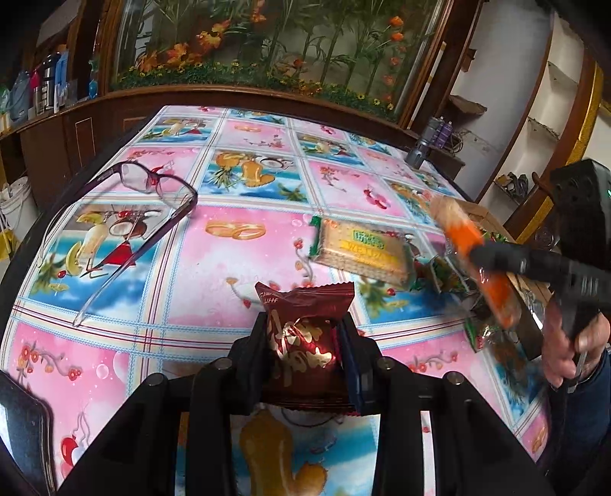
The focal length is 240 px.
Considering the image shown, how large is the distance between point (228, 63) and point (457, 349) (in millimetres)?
1381

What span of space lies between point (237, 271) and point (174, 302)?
2.12 inches

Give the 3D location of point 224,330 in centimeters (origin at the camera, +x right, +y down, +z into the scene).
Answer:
(-5.1, 4.7, 13.8)

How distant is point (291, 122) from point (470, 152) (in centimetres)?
164.6

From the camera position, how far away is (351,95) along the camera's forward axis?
1143mm

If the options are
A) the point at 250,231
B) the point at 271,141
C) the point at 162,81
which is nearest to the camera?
the point at 250,231

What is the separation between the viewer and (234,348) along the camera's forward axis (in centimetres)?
8.9

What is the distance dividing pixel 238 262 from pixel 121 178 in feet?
0.601

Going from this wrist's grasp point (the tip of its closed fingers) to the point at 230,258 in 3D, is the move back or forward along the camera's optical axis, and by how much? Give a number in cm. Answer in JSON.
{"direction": "forward", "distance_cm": 4.9}

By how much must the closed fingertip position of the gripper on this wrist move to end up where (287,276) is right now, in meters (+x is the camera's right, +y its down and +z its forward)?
(-0.013, -0.020, 0.054)

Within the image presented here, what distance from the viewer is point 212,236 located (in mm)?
190

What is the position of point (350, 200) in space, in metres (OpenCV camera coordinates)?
(0.060, -0.074, 0.297)

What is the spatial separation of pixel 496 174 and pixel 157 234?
1594 mm

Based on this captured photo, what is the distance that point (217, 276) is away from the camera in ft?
0.542

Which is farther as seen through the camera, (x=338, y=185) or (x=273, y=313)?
(x=338, y=185)

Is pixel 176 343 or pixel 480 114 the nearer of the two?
pixel 176 343

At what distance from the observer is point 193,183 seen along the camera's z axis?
0.234 meters

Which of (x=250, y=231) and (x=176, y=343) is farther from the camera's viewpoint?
(x=250, y=231)

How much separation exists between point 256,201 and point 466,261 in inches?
7.98

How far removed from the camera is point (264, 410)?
0.110 metres

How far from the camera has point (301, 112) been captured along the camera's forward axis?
1.093 m

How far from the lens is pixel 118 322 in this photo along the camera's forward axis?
4.49 inches

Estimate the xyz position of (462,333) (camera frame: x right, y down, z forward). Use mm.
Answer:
(158, 77, 188)

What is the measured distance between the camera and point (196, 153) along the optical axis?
284mm

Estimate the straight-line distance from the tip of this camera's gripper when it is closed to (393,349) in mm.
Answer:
83

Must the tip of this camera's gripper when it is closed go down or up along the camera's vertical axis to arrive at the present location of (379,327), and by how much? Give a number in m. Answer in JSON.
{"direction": "down", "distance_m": 0.020}

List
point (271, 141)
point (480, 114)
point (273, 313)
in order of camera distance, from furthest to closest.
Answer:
point (480, 114), point (271, 141), point (273, 313)
